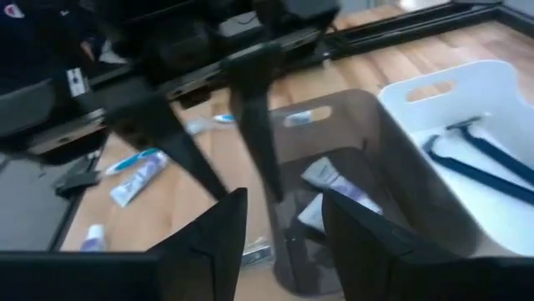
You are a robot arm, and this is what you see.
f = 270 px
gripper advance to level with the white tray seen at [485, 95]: 21 cm
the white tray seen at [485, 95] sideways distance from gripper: right by 23 cm
